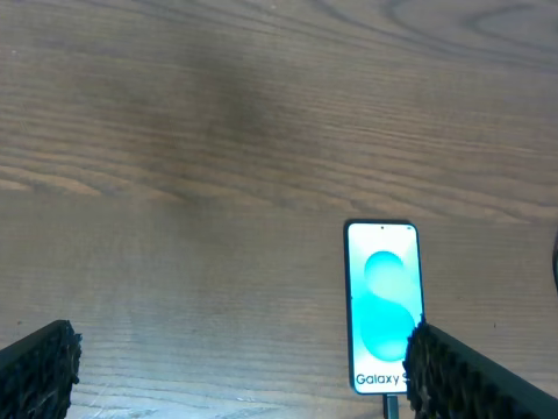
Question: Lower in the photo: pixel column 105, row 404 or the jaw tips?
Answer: Pixel column 105, row 404.

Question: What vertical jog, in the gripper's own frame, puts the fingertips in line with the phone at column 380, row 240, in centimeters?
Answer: Down by 11.6 cm.

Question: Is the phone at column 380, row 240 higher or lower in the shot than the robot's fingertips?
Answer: Higher.

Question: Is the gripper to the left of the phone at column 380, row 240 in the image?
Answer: Yes.

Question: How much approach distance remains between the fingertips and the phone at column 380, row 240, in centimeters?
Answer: 24.6 cm.

